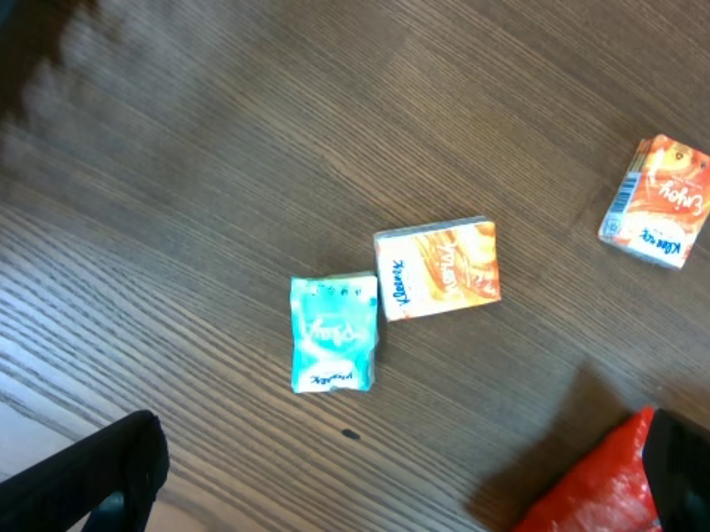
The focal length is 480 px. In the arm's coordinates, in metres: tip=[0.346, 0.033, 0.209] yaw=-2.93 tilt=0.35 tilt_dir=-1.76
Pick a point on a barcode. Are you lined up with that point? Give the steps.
Barcode: pixel (627, 189)
Spot straight below the gripper: (359, 281)
Error right in the image ≈ 0.174 m
Error up in the image ≈ 0.056 m
Image right, in the arm's axes = (cos(yaw), sin(yaw)) = (cos(-2.93), sin(-2.93)) = (-0.978, -0.210)
Image up, in the arm's axes = (-sin(yaw), cos(yaw)) = (0.210, -0.978)
Move = error right · image right + error up · image up = 0.174 · (-0.978, -0.210) + 0.056 · (0.210, -0.978) = (-0.158, -0.091) m
Target = tip + move = (0.346, 0.033) + (-0.158, -0.091) = (0.188, -0.058) m
Length of the move = √((-0.158)² + (-0.091)²) = 0.182 m
Lined up (within 0.02 m)? 0.182 ≥ 0.02, so no
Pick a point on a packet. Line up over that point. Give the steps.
Packet: pixel (335, 305)
Spot straight below the gripper: (359, 281)
Error right in the image ≈ -0.014 m
Error up in the image ≈ -0.013 m
Image right, in the arm's axes = (cos(yaw), sin(yaw)) = (cos(-2.93), sin(-2.93)) = (-0.978, -0.210)
Image up, in the arm's axes = (-sin(yaw), cos(yaw)) = (0.210, -0.978)
Move = error right · image right + error up · image up = -0.014 · (-0.978, -0.210) + (-0.013) · (0.210, -0.978) = (0.011, 0.016) m
Target = tip + move = (0.346, 0.033) + (0.011, 0.016) = (0.357, 0.049) m
Length of the move = √(0.011² + 0.016²) = 0.019 m
Lined up before moving (within 0.02 m)? 0.019 < 0.02, so yes
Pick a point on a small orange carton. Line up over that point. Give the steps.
Small orange carton: pixel (673, 182)
Spot straight below the gripper: (359, 281)
Error right in the image ≈ 0.195 m
Error up in the image ≈ 0.060 m
Image right, in the arm's axes = (cos(yaw), sin(yaw)) = (cos(-2.93), sin(-2.93)) = (-0.978, -0.210)
Image up, in the arm's axes = (-sin(yaw), cos(yaw)) = (0.210, -0.978)
Move = error right · image right + error up · image up = 0.195 · (-0.978, -0.210) + 0.060 · (0.210, -0.978) = (-0.178, -0.100) m
Target = tip + move = (0.346, 0.033) + (-0.178, -0.100) = (0.168, -0.067) m
Length of the move = √((-0.178)² + (-0.100)²) = 0.204 m
Lined up before moving (within 0.02 m)? 0.204 ≥ 0.02, so no
